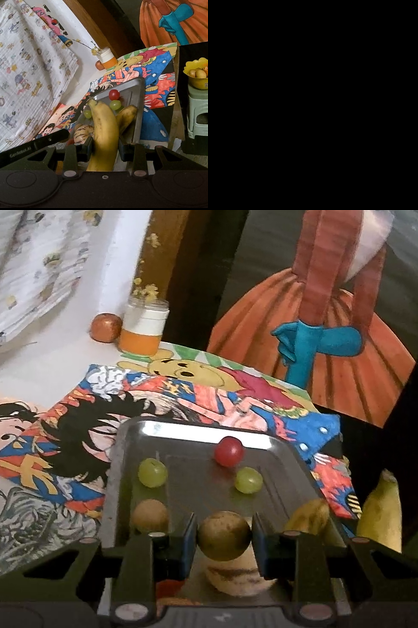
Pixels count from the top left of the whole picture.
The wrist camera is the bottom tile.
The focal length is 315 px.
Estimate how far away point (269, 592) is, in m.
0.205
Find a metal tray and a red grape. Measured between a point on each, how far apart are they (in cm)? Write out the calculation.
Metal tray: pixel (204, 431), depth ≈ 35.7 cm
Red grape: pixel (228, 451), depth ≈ 31.5 cm
Difference in the image plane ≈ 3.4 cm
Depth difference = 35.7 - 31.5 = 4.2 cm
Total distance = √(difference in the image plane² + depth difference²) = √(3.4² + 4.2²) = 5.4 cm
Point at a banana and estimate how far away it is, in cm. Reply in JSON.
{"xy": [308, 516], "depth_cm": 23.9}
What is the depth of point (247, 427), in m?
0.400
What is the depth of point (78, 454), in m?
0.275
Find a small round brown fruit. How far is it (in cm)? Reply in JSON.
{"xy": [223, 535], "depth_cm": 13.1}
